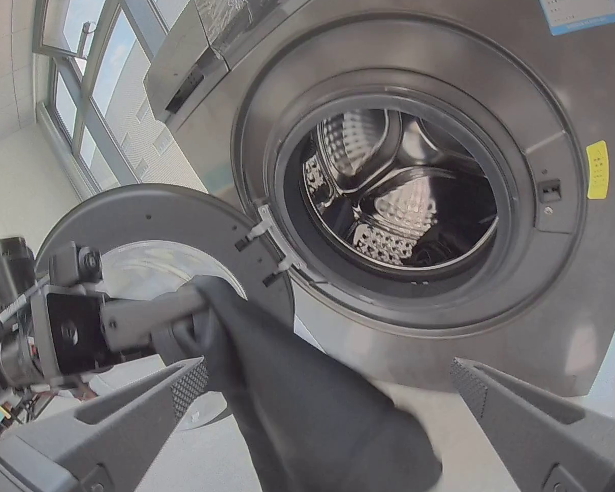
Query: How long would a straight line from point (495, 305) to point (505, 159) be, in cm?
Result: About 21.0cm
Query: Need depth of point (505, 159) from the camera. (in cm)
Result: About 19.5cm
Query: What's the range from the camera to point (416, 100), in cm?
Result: About 20.5cm
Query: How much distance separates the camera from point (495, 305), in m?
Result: About 0.306m
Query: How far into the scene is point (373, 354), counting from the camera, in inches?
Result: About 21.3in
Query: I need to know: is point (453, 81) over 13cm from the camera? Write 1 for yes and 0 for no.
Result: 1
